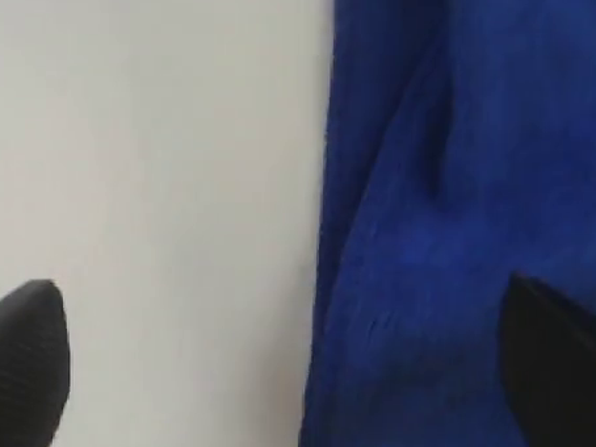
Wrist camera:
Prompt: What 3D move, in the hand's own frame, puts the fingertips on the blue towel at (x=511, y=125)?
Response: right 5.5 centimetres, up 2.4 centimetres, forward 4.6 centimetres

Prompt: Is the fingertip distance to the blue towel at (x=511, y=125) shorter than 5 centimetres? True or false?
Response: false

